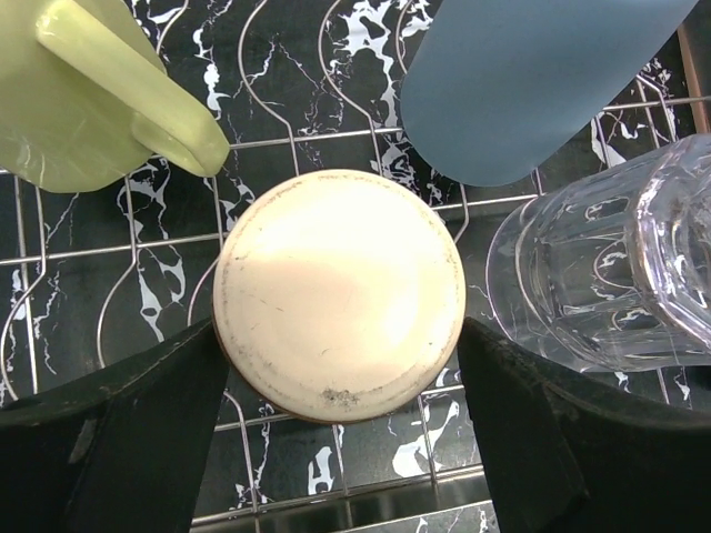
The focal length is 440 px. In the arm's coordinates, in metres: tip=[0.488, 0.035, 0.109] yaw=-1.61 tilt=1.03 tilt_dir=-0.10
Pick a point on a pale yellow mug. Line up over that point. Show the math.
Pale yellow mug: at (90, 100)
Spot straight below the gripper: (342, 324)
Gap right in the image ≈ -0.085 m
Gap up in the image ≈ 0.071 m
Image right, in the arm's axes = (cos(yaw), sin(yaw)) = (cos(-1.61), sin(-1.61)) = (-0.039, -0.999)
Image up, in the arm's axes = (-sin(yaw), cos(yaw)) = (0.999, -0.039)
Move = gap right · image right + gap up · image up = -0.085 · (-0.039, -0.999) + 0.071 · (0.999, -0.039) = (0.074, 0.082) m
Goal = tip + move = (0.488, 0.035) + (0.074, 0.082) = (0.562, 0.117) m
Length of the move = √(0.074² + 0.082²) = 0.110 m
Lined up already (within 0.02 m)? 0.110 ≥ 0.02, so no
